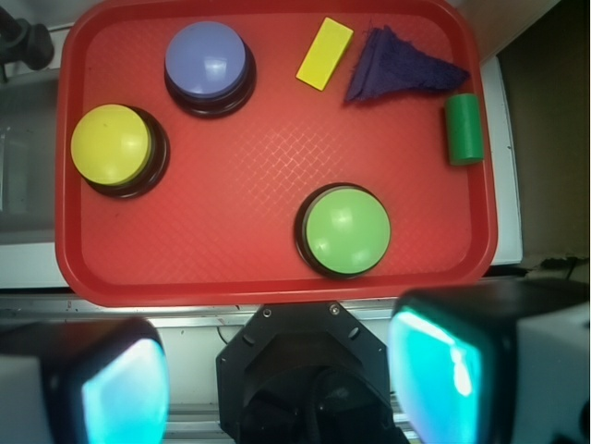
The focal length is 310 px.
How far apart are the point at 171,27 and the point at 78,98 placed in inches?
4.62

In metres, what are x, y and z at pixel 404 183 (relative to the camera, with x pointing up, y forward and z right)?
(0.042, 0.297, 0.121)

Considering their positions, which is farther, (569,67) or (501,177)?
(501,177)

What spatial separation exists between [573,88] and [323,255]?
26.5 centimetres

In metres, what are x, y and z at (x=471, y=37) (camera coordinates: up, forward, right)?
(0.194, 0.291, 0.196)

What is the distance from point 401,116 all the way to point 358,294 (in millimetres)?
181

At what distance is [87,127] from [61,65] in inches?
3.55

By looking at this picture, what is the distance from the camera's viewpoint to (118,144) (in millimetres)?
253

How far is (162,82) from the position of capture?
0.963 ft

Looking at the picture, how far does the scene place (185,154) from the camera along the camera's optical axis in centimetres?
29.1

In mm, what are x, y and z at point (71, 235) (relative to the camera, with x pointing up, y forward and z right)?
(-8, 278, -197)

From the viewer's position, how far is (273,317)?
0.901 ft

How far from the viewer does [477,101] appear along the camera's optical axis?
0.915 feet

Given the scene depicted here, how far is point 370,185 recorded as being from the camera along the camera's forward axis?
0.971ft

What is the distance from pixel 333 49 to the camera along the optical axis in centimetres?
28.4

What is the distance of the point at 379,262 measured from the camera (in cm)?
26.5

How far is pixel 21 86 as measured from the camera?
0.291m

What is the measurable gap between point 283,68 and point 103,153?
18.5 cm

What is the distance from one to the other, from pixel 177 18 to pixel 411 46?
0.239 m
